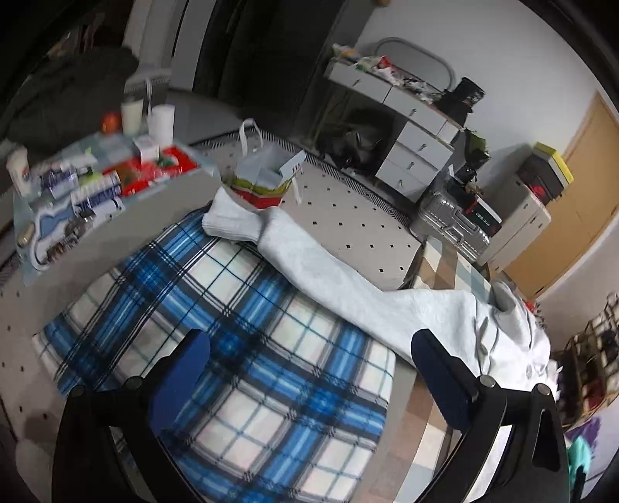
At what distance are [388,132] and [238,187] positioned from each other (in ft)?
3.285

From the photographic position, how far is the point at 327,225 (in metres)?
0.935

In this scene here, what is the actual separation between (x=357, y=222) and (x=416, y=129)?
0.569 m

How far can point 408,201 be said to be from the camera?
1240 mm

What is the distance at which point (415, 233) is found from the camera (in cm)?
111.6

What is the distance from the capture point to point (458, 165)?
112.3 cm

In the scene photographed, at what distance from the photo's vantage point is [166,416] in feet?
0.191

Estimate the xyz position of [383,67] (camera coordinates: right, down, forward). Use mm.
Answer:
(366, -1005, 867)

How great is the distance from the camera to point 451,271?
0.407m

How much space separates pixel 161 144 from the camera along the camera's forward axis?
419 mm

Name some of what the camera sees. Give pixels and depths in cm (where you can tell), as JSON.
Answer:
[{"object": "blue plaid cloth", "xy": [240, 368]}, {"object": "plastic bag", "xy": [267, 174], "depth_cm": 57.6}]

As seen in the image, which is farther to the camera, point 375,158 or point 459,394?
point 375,158

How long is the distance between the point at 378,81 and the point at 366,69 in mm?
94

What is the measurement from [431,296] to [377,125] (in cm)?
126.5

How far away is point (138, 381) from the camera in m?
0.059

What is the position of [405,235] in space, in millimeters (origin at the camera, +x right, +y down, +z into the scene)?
(461, -143, 1109)

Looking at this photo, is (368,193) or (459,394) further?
(368,193)

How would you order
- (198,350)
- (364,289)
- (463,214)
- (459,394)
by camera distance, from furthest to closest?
(463,214)
(364,289)
(198,350)
(459,394)
